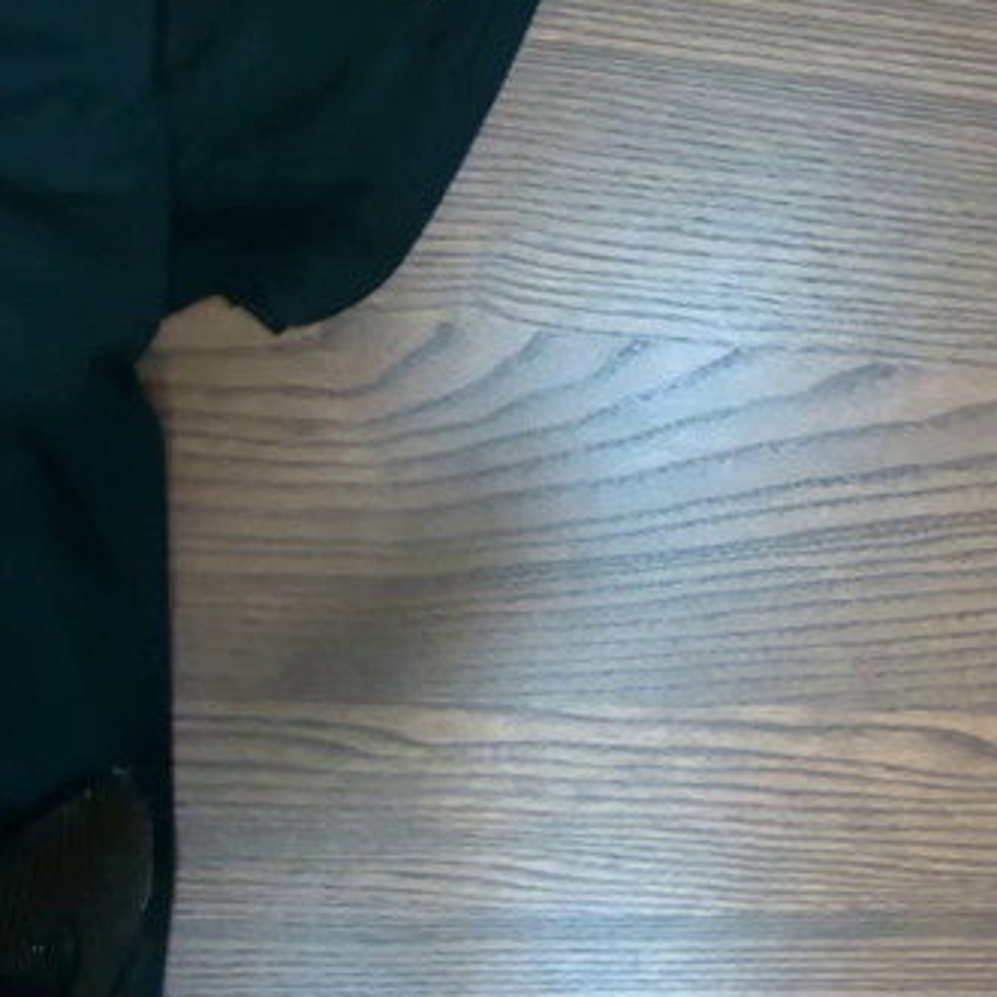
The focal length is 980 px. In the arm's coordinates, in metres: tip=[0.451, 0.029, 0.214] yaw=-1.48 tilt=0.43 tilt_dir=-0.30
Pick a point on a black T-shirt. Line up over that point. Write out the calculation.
Black T-shirt: pixel (16, 140)
Going straight down, the gripper lands at: (493, 544)
Error right in the image ≈ -0.126 m
Error up in the image ≈ 0.112 m
Image right, in the arm's axes = (cos(yaw), sin(yaw)) = (cos(-1.48), sin(-1.48)) = (0.091, -0.996)
Image up, in the arm's axes = (-sin(yaw), cos(yaw)) = (0.996, 0.091)
Move = error right × image right + error up × image up = -0.126 × (0.091, -0.996) + 0.112 × (0.996, 0.091) = (0.100, 0.136) m
New position = tip + move = (0.451, 0.029) + (0.100, 0.136) = (0.551, 0.165) m
Length of the move = √(0.100² + 0.136²) = 0.169 m
Lined up already (within 0.02 m)? 0.169 ≥ 0.02, so no
